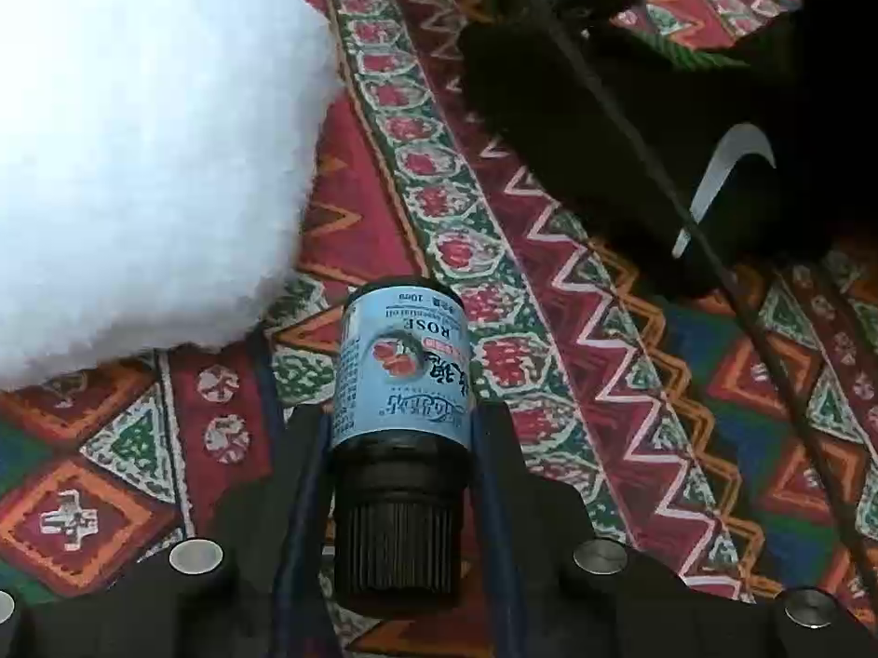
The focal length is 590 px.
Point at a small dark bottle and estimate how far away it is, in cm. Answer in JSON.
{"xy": [399, 426], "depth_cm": 9.6}
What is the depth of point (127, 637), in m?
0.051
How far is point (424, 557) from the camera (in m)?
0.089
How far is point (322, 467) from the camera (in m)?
0.094
